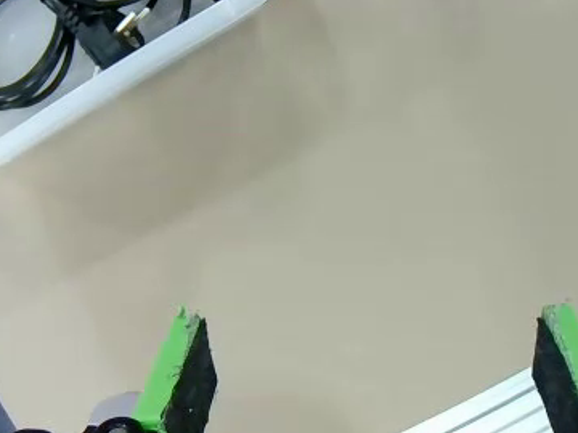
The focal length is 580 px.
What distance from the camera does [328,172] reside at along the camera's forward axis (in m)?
0.445

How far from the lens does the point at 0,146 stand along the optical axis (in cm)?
33.8

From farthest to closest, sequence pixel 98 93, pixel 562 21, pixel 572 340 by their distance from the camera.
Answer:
pixel 562 21
pixel 98 93
pixel 572 340

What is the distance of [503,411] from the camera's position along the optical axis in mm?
607

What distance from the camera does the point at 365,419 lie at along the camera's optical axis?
46.7 cm

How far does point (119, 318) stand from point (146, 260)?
0.056 metres

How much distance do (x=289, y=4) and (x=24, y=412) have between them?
1.398ft

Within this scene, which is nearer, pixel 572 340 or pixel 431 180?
pixel 572 340

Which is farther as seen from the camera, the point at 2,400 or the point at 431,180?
the point at 2,400

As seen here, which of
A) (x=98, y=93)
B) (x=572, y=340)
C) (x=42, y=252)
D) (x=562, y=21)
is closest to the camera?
(x=572, y=340)

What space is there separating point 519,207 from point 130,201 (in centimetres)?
31.1

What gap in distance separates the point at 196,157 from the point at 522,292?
284 mm

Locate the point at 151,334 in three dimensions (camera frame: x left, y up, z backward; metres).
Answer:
(0.114, -0.097, -0.466)

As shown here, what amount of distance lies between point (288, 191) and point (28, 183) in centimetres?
21.9

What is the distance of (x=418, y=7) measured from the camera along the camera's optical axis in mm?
428

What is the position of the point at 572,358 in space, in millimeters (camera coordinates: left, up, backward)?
(-58, -31, -109)

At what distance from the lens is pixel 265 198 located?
0.449 meters

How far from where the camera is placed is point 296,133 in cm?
44.3

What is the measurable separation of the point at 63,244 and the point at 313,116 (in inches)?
9.09

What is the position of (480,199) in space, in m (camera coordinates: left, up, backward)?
(-0.151, 0.012, -0.442)

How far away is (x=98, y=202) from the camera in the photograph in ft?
1.495

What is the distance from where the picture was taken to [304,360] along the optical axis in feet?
1.518

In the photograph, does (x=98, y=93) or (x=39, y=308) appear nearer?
(x=98, y=93)
